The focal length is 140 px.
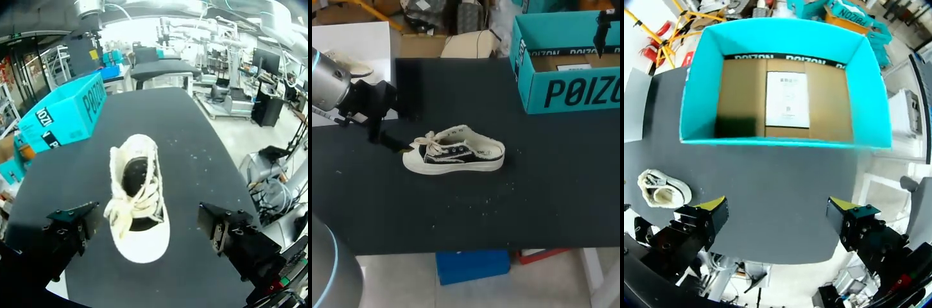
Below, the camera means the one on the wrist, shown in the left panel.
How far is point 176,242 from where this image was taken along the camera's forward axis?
0.636 feet

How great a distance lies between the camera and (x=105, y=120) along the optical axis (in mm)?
492

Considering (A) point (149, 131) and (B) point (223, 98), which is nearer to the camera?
(A) point (149, 131)

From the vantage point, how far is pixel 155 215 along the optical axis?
0.174 m

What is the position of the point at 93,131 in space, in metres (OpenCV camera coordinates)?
(-0.216, -0.083, 0.448)

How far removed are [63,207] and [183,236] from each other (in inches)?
10.60

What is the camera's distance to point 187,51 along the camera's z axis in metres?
3.141

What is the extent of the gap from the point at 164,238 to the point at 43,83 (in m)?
4.064

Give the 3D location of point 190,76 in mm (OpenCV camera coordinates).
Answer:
(382, -790, 1191)

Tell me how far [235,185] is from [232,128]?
1660 millimetres

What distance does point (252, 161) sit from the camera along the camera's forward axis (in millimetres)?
823

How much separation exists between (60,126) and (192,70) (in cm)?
128.9

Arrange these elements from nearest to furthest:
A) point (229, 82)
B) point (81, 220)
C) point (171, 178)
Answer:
1. point (81, 220)
2. point (171, 178)
3. point (229, 82)

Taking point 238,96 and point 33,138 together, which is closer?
point 33,138

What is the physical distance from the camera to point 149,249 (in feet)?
0.474

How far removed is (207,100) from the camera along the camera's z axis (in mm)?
2045

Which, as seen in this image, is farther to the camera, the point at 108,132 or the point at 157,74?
the point at 157,74

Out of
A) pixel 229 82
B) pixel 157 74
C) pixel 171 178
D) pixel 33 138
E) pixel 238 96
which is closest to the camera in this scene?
pixel 171 178

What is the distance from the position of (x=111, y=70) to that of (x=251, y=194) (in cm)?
178.2

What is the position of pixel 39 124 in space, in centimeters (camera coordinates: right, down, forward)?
(-38.5, -10.3, 32.9)

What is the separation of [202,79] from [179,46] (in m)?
1.443

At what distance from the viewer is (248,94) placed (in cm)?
162.8

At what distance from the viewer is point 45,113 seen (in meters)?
0.312
